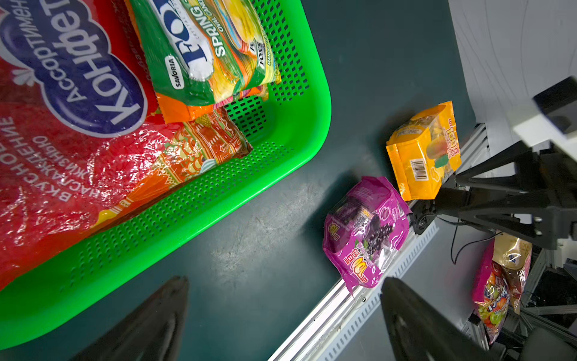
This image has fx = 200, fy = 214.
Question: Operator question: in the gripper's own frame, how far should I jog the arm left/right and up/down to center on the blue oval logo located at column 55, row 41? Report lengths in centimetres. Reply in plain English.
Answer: The in-plane displacement from the gripper axis to the blue oval logo located at column 55, row 41 amounts to 15.7 centimetres left and 10.3 centimetres up.

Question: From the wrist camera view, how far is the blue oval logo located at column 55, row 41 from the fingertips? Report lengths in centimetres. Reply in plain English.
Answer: The gap from the gripper tips to the blue oval logo located at column 55, row 41 is around 21.2 centimetres.

